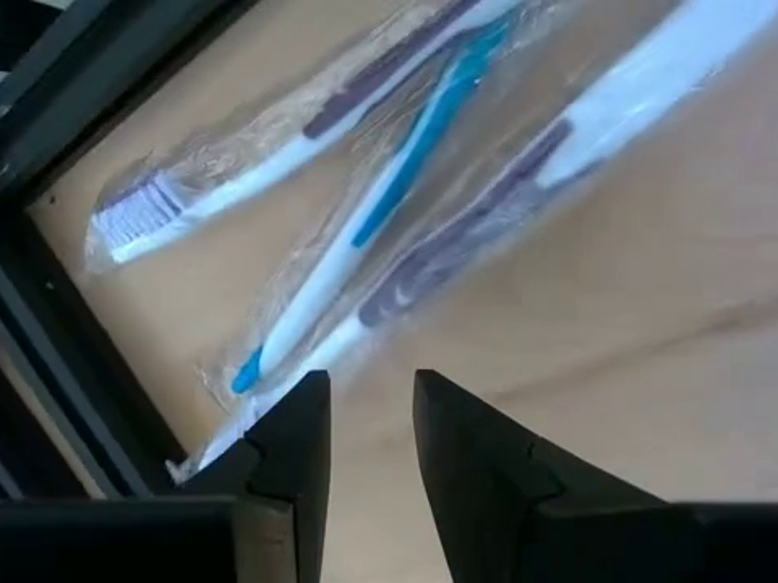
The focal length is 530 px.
- Is the black frame rail near (72,405) leftward or rightward of the gripper?
- From what I can see, left.
- on the wrist cam picture how far up or down is the black frame rail near (72,405) from where the fingers aim
- The black frame rail near (72,405) is 3.4 centimeters down.
- Approach-axis distance from fingertips to the black frame rail near (72,405), please.
- Roughly 4.7 centimeters ahead of the tips.
